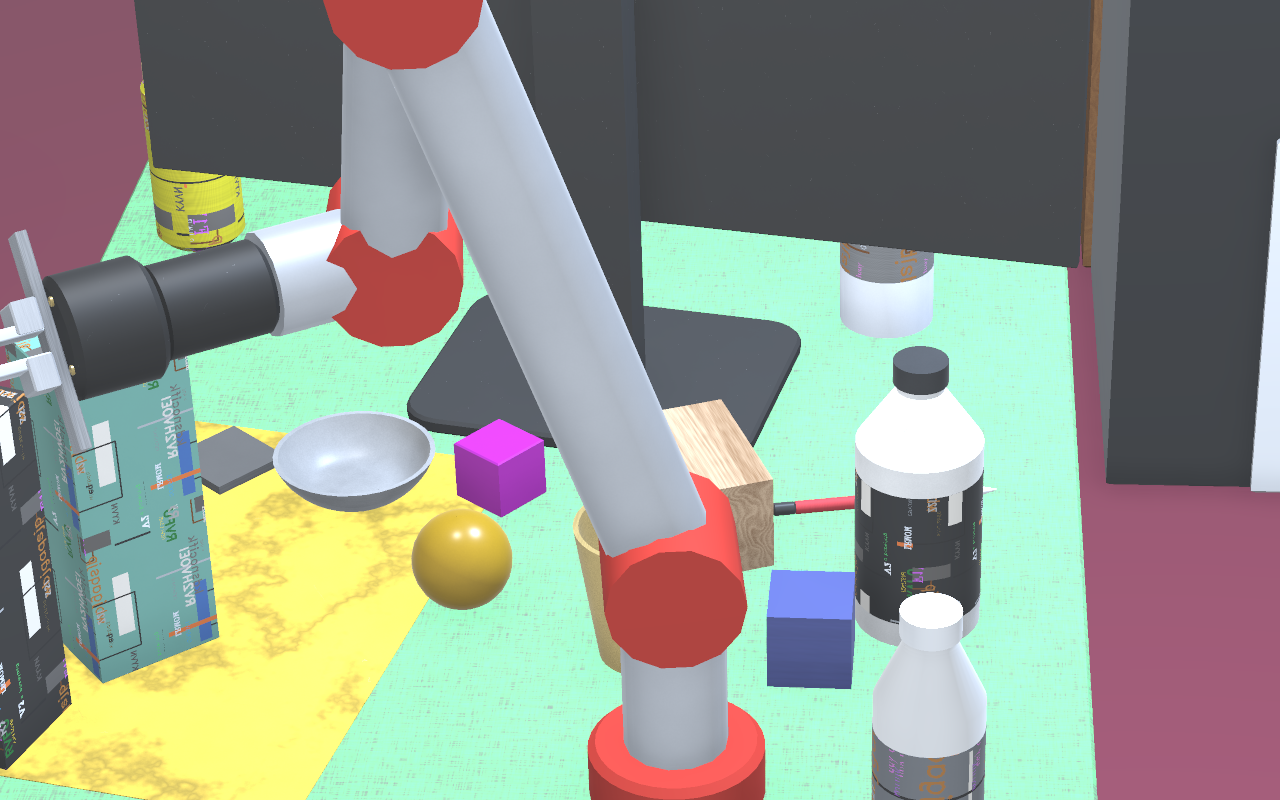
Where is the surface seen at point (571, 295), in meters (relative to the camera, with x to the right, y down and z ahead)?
(-0.032, -0.048, 1.528)

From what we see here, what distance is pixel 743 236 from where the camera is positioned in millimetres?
2234

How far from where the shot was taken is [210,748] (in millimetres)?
1752

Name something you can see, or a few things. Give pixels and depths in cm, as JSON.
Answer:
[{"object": "monitor", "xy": [686, 148], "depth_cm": 196.6}, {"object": "bowl", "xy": [354, 459], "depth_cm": 198.9}]

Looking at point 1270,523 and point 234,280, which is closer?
point 234,280

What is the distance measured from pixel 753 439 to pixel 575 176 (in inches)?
7.55

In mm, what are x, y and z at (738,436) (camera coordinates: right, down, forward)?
(57, 21, 1899)

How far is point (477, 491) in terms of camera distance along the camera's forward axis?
6.375 feet

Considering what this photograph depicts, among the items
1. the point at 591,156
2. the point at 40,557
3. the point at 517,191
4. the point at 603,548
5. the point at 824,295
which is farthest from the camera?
the point at 824,295

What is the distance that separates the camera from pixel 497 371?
2067mm

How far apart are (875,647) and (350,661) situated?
11.38 inches

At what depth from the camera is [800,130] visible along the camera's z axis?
76.31 inches

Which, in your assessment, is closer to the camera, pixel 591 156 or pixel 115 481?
pixel 115 481

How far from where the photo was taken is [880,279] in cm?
208.7

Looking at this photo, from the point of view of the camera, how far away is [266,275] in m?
1.596

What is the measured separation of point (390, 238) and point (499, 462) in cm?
34.8

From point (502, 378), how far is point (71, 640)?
35.9 cm

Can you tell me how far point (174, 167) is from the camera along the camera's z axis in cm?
207.7
